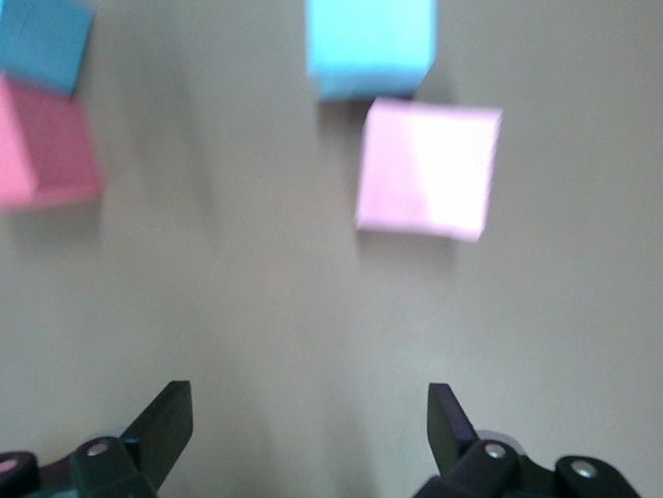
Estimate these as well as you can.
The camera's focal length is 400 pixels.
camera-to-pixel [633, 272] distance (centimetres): 26.5
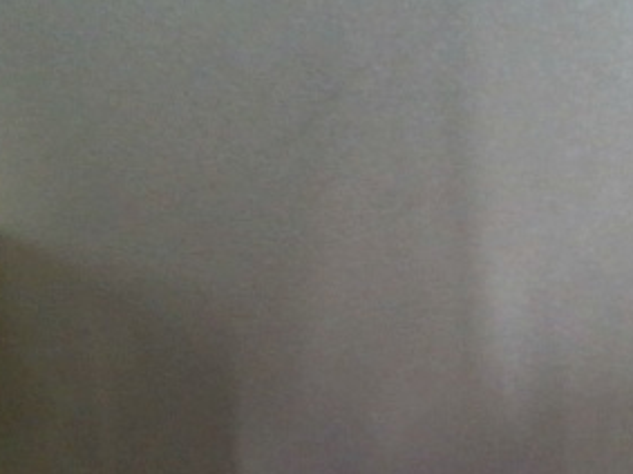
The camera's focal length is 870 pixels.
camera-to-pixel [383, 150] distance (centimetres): 16.1
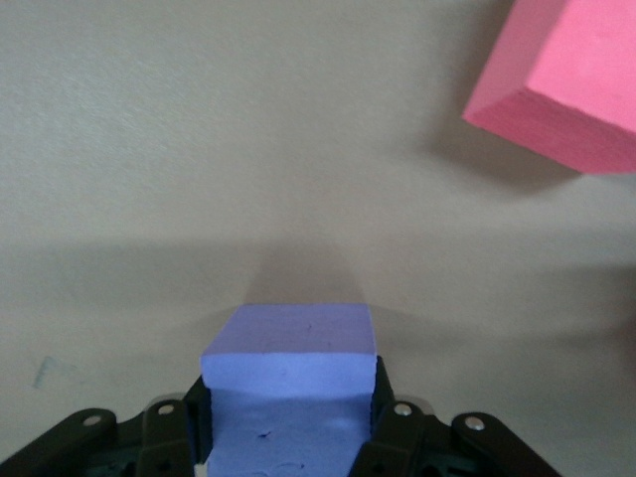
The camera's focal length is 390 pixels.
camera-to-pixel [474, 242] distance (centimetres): 17.1
